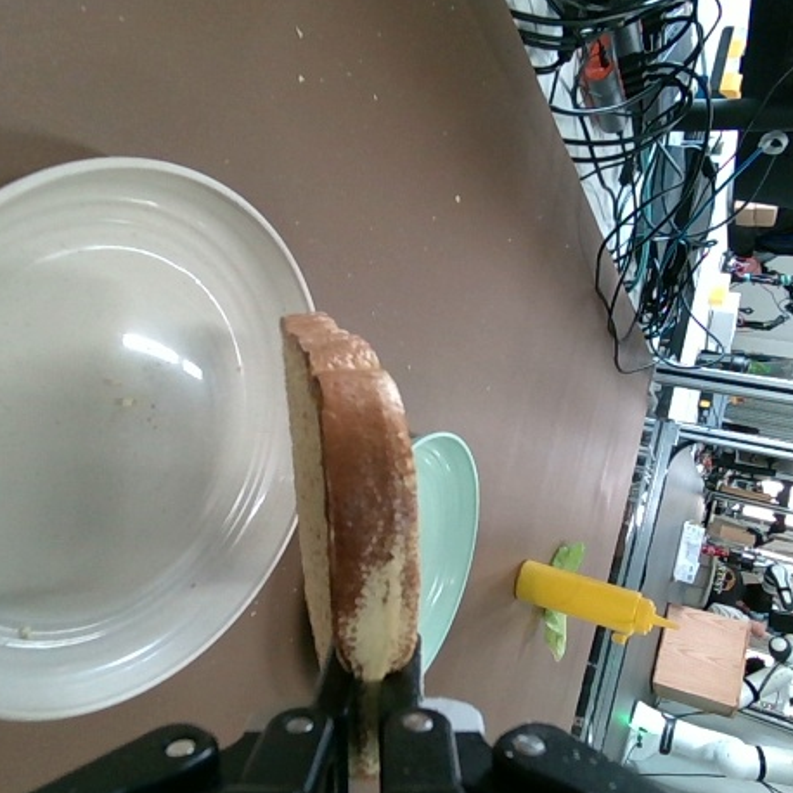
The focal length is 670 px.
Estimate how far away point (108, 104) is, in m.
0.232
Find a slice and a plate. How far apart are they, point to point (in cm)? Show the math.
Slice: at (354, 515), depth: about 12.4 cm
Plate: at (64, 437), depth: about 23.1 cm
Difference in the image plane: about 11.1 cm
Depth difference = 23.1 - 12.4 = 10.7 cm
Straight-line distance = sqrt(difference in the image plane^2 + depth difference^2) = sqrt(11.1^2 + 10.7^2) = 15.4 cm
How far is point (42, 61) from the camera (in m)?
0.211
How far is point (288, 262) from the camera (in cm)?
29.2
